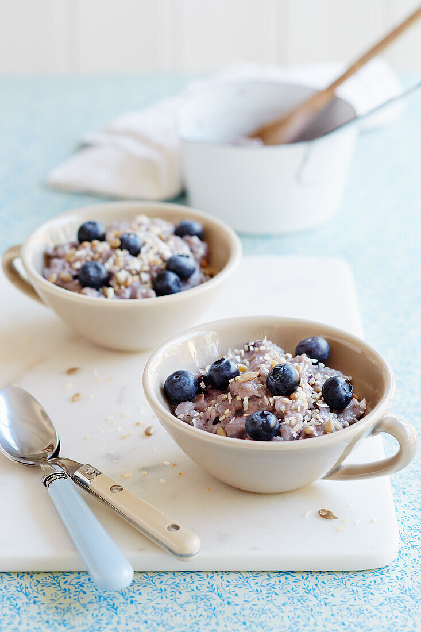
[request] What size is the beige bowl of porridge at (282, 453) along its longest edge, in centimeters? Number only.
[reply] 13.2
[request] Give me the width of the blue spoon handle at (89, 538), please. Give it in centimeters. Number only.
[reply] 1.5
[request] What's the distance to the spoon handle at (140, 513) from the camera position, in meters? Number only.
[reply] 0.487
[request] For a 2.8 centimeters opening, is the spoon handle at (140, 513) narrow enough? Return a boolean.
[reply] true
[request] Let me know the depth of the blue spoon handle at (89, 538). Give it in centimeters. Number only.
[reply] 47.8
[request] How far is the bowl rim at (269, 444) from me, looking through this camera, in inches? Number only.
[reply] 18.6
